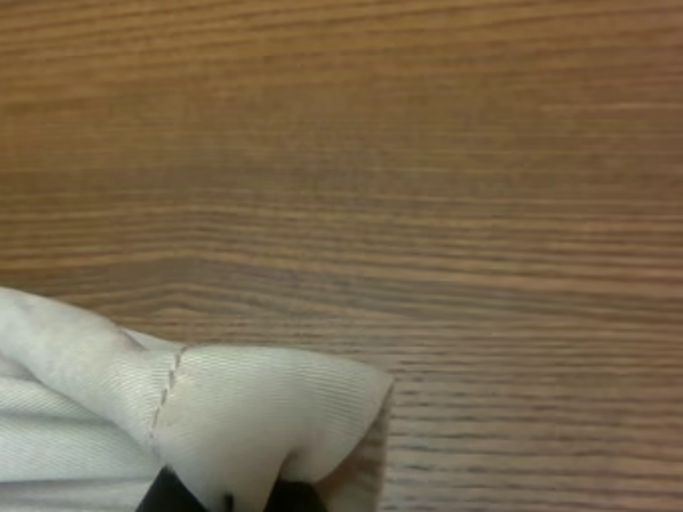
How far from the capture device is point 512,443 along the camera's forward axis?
22.1 centimetres

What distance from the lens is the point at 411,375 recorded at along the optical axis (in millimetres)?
228

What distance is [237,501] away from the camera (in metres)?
0.077

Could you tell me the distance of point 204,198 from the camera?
25.4 centimetres

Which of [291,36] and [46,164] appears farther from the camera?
[291,36]

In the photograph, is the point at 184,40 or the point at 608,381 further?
the point at 184,40

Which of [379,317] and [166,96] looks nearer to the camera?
[379,317]

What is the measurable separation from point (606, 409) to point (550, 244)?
0.197ft

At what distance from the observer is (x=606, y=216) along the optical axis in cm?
25.8

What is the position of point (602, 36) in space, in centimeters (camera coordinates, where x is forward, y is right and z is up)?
(29.7, 11.1, 9.6)

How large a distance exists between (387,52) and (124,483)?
0.206m

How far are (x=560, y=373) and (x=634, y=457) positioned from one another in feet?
0.103

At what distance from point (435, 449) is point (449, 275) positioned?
6.1 centimetres

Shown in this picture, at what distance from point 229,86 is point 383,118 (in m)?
0.068

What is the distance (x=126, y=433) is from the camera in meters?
0.210

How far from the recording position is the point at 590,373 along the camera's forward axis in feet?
0.762

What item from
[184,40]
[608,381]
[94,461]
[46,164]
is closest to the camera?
[94,461]

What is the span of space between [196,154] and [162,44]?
0.066 metres

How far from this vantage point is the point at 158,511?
6.5 cm

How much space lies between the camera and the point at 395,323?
236 millimetres

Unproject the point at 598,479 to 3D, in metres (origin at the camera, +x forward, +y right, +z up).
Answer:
(0.218, 0.077, -0.068)

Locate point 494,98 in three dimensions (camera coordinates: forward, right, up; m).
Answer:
(0.281, 0.063, 0.066)

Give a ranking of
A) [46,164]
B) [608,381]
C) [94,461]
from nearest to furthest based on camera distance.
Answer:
[94,461] → [608,381] → [46,164]
